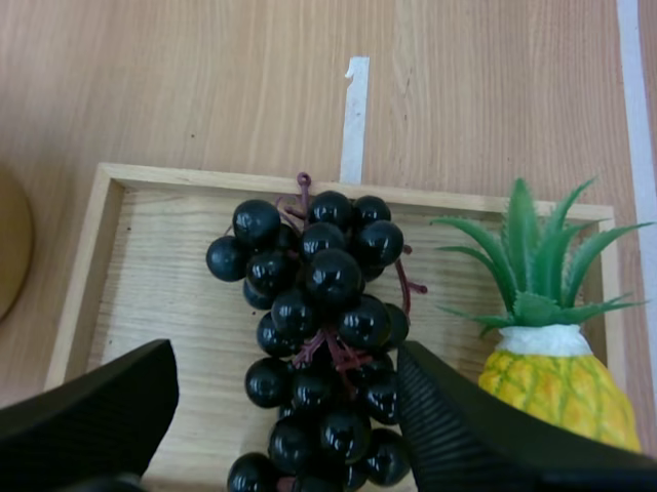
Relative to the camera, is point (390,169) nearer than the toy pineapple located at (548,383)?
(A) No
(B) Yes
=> (A)
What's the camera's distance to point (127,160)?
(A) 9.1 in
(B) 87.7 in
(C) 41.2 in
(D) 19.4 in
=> (A)
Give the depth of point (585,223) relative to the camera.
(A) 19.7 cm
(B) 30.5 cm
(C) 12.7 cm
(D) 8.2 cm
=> (A)
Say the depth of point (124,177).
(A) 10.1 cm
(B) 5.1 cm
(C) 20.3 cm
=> (C)
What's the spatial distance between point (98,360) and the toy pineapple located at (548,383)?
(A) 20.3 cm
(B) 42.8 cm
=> (A)
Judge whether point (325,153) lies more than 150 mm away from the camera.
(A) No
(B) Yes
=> (B)
